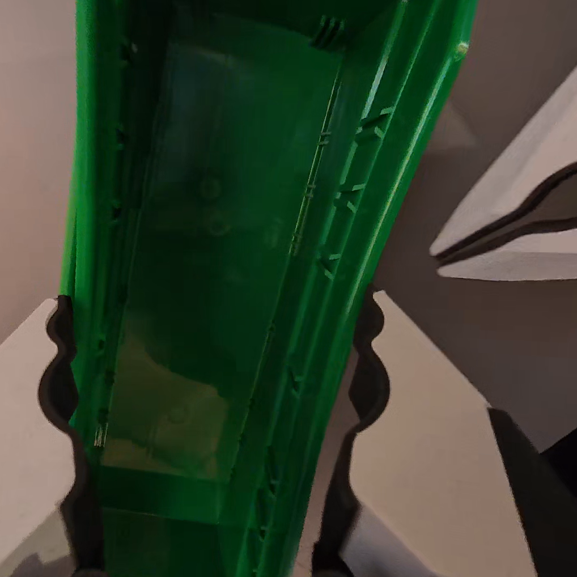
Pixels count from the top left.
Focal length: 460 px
[request] Range to pixel (x=307, y=14)?
(A) 0.195 metres
(B) 0.130 metres
[reply] A
[request] Range to pixel (x=281, y=177)?
(A) 0.221 metres
(B) 0.119 metres
(C) 0.408 metres
(D) 0.065 metres
[reply] A
[request] Range to pixel (x=204, y=230)?
(A) 0.221 metres
(B) 0.741 metres
(C) 0.330 metres
(D) 0.495 metres
[reply] A
